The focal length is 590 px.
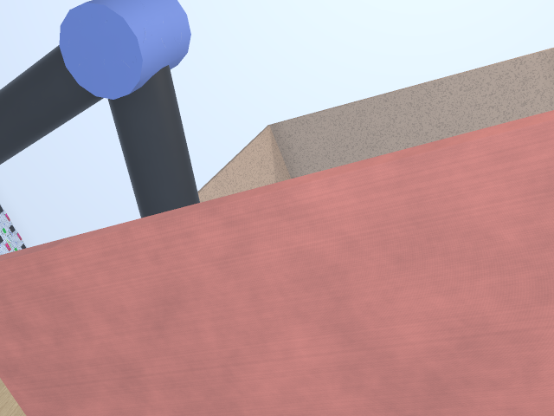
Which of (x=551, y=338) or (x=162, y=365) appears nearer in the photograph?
(x=551, y=338)

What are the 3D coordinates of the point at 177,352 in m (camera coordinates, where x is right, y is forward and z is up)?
(-0.114, 0.676, -0.165)

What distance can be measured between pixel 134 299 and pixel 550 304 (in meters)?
0.42

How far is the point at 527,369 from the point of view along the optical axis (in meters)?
0.56

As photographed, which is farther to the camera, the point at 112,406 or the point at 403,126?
the point at 403,126

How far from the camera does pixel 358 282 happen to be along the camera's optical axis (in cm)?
56.3

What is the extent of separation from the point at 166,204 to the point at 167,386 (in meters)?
0.22

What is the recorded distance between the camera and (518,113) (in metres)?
1.09

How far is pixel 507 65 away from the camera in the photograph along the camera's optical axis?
1.05 meters

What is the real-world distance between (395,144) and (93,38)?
0.74 m

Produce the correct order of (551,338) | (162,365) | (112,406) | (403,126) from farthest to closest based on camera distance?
(403,126) > (112,406) > (162,365) > (551,338)

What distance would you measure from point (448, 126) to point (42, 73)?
0.76 meters

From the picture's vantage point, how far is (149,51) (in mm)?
612

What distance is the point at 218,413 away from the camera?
705 mm

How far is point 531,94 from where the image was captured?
1.06 meters

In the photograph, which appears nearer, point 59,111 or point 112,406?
point 59,111

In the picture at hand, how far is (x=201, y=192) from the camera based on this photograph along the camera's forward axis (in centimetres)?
105.7

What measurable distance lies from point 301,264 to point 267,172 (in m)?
0.70

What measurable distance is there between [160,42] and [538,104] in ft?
2.40

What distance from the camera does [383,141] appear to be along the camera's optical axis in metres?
1.22

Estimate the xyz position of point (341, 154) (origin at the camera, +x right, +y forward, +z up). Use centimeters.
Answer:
(13.7, 126.7, 11.3)

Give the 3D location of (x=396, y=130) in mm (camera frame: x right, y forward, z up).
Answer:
(238, 1193, 155)

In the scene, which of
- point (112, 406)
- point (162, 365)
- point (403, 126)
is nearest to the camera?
point (162, 365)
